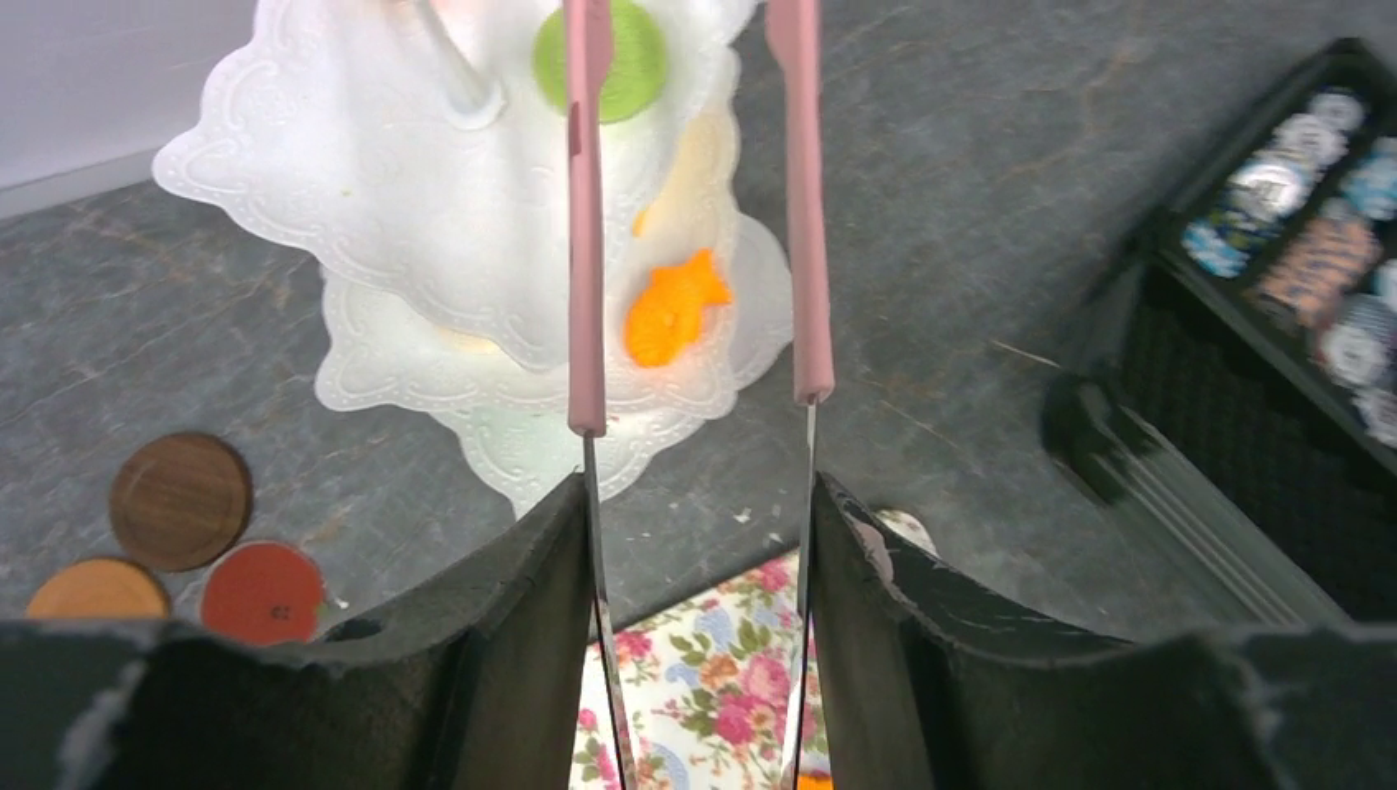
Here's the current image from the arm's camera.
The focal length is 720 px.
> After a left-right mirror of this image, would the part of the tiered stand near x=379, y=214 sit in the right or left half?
Right
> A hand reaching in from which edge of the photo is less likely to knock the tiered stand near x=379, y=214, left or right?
Right
